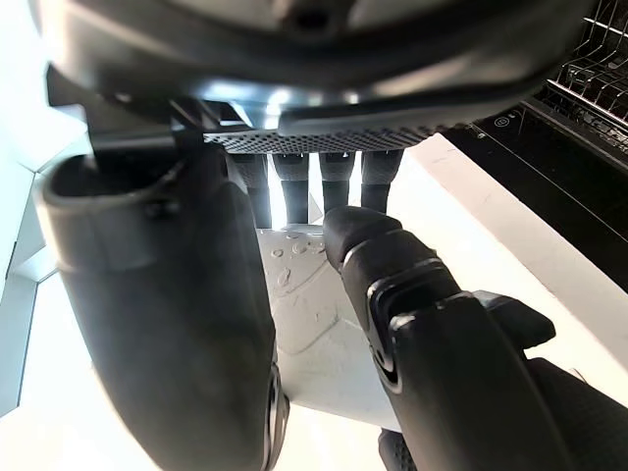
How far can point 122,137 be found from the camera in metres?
0.05

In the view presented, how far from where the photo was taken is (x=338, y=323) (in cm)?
9.1

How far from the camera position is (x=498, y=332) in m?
0.06

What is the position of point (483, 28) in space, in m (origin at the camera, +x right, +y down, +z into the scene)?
(0.024, -0.030, 0.042)

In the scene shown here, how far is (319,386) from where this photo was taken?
0.288 feet

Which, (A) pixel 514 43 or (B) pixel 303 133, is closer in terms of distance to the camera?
(A) pixel 514 43

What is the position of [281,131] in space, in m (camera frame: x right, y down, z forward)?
(-0.008, -0.023, 0.065)

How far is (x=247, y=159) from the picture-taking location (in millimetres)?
117

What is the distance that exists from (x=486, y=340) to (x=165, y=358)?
0.06 meters

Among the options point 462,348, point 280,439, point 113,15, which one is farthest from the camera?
point 280,439

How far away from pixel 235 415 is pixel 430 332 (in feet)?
0.15

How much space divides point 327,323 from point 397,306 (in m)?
0.03

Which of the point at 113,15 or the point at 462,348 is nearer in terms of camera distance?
the point at 113,15

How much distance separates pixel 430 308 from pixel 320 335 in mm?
36

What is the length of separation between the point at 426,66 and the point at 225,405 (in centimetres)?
7.3

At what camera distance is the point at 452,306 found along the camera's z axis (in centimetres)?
6.6

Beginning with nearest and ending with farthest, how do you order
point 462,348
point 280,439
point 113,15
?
point 113,15 < point 462,348 < point 280,439

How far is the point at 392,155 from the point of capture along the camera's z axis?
114 millimetres

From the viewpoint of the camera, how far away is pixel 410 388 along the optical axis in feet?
0.21

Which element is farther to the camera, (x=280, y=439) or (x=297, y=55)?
(x=280, y=439)

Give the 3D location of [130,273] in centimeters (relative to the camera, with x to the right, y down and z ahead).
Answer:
(-3.1, 0.6, 4.9)

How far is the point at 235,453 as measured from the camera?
0.07 meters
